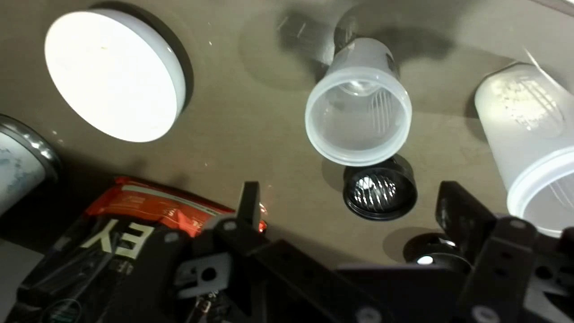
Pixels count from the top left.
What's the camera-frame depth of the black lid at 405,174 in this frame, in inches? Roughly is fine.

That's 16 inches.

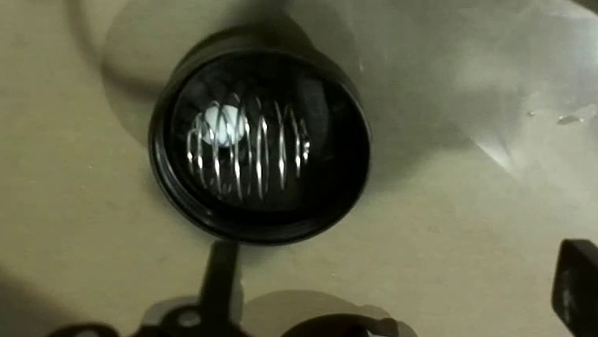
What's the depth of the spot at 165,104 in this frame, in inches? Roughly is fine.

That's 10 inches.

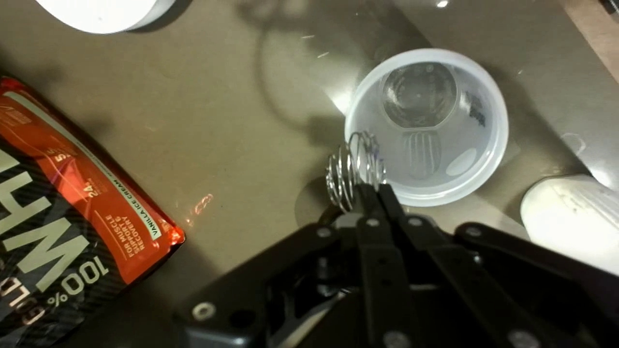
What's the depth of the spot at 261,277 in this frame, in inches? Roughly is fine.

That's 4 inches.

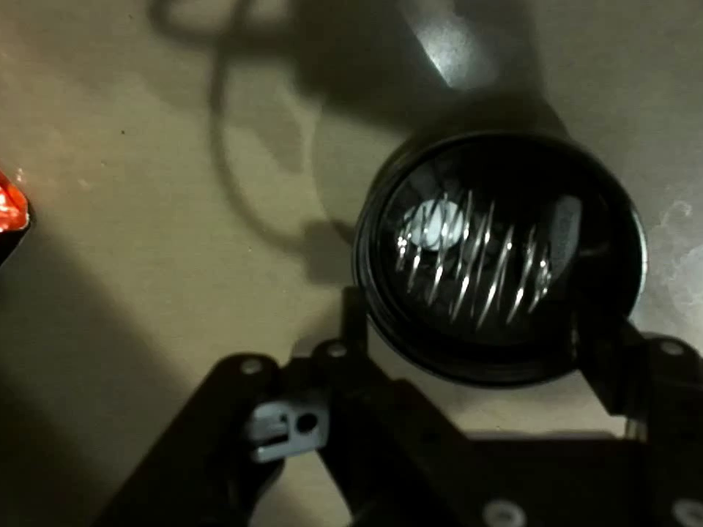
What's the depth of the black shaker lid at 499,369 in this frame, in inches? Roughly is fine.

That's 8 inches.

